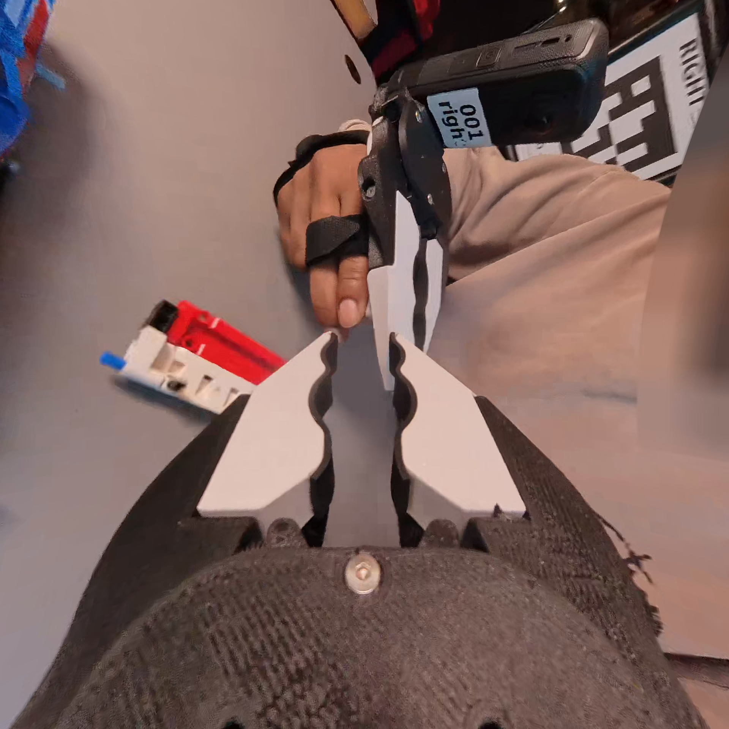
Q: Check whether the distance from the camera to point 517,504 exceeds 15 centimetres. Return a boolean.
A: False
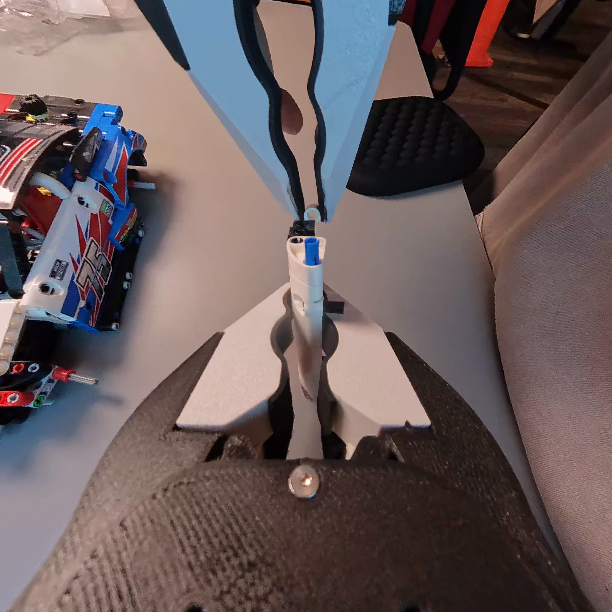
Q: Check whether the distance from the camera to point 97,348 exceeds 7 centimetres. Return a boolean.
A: True
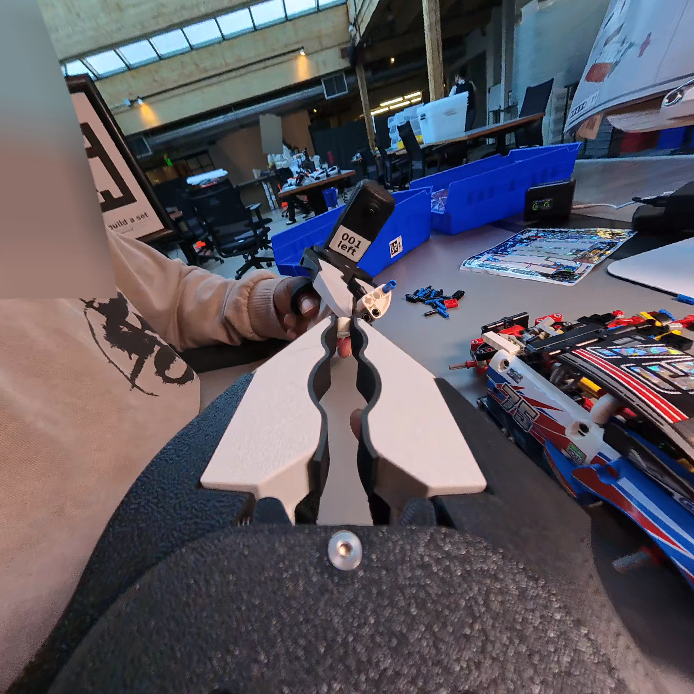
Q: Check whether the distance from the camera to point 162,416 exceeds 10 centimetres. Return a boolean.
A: True
